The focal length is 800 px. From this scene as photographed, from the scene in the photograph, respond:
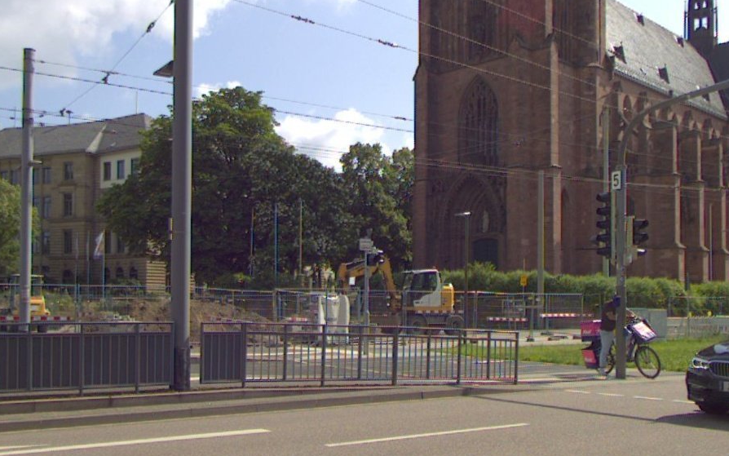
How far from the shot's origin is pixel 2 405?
958 cm

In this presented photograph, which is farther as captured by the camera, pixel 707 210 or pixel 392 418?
pixel 707 210

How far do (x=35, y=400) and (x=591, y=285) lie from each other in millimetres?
43342

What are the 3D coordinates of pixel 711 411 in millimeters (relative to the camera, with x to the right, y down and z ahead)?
(4322, 2231, 10419)

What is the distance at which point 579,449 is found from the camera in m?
7.80

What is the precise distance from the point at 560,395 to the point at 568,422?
3.01m

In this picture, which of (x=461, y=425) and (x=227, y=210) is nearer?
(x=461, y=425)

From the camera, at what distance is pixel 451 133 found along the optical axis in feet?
228

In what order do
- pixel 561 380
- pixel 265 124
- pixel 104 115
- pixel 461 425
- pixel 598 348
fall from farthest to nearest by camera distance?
pixel 265 124, pixel 104 115, pixel 598 348, pixel 561 380, pixel 461 425

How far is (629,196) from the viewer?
6816 centimetres

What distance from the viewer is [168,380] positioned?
36.5ft

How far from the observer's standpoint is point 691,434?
870 cm

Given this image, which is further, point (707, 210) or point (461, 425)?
point (707, 210)

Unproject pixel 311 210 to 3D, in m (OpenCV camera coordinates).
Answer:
(-4.05, -1.26, 59.92)

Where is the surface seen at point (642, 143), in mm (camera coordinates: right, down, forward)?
(22445, -6538, 68611)

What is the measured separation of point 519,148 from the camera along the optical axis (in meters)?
63.7

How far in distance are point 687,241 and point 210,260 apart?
40.5m

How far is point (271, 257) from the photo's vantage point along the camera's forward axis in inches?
2344

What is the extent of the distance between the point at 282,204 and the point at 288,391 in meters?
48.9

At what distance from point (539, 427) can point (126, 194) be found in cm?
5882

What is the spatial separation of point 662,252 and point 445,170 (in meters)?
18.6

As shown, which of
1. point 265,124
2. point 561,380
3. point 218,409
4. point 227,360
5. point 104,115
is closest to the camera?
point 218,409

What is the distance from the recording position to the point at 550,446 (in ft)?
26.2
